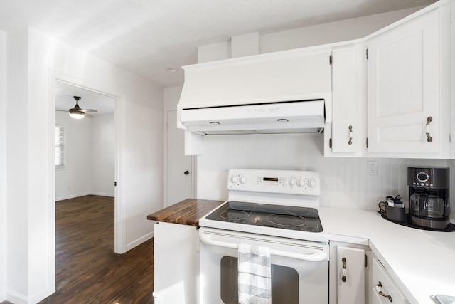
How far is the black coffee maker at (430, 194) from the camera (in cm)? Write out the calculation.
Opposite edges: (428, 167), (428, 228)
Physical size ~ 36.8 cm
Apparent size = 228 - 167 = 61 px
Focal length ~ 200 px
Depth = focal length * physical size / apparent size = 200 * 36.8 / 61 = 120.7 cm
